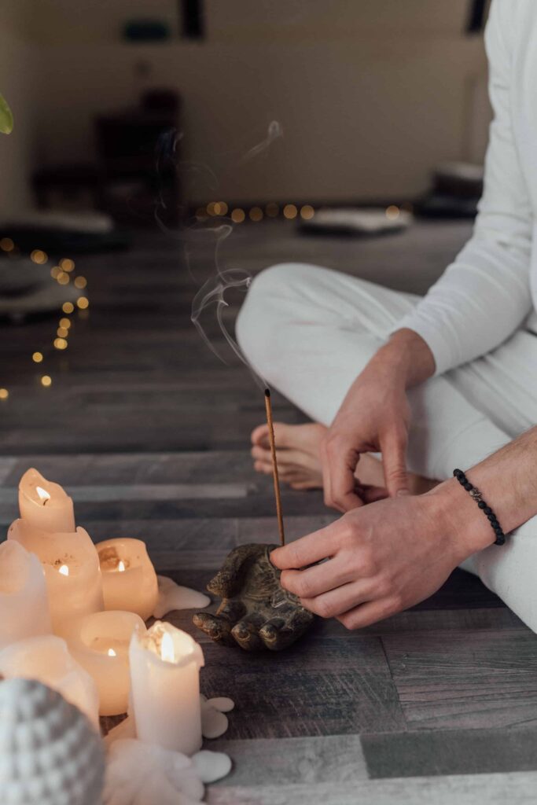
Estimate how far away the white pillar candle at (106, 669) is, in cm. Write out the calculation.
Opposite edges: (107, 610), (107, 717)
Physical size ≈ 11.5 cm
Apparent size = 717 - 610 = 107 px
Focal length ≈ 820 px
Depth = focal length · physical size / apparent size = 820 · 11.5 / 107 = 88.1 cm
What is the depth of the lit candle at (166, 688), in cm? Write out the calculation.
Opposite edges: (167, 622), (165, 749)
Physical size ≈ 12.2 cm
Apparent size = √((167 - 165)² + (749 - 622)²) = 127 px
Depth = focal length · physical size / apparent size = 820 · 12.2 / 127 = 78.8 cm
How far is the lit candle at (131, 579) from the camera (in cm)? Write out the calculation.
Opposite edges: (132, 538), (143, 620)
Physical size ≈ 10.4 cm
Apparent size = √((143 - 132)² + (620 - 538)²) = 83 px
Depth = focal length · physical size / apparent size = 820 · 10.4 / 83 = 102.7 cm
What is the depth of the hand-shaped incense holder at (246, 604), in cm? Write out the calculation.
Opposite edges: (193, 618), (314, 618)
Physical size ≈ 14.8 cm
Apparent size = 314 - 193 = 121 px
Depth = focal length · physical size / apparent size = 820 · 14.8 / 121 = 100.3 cm
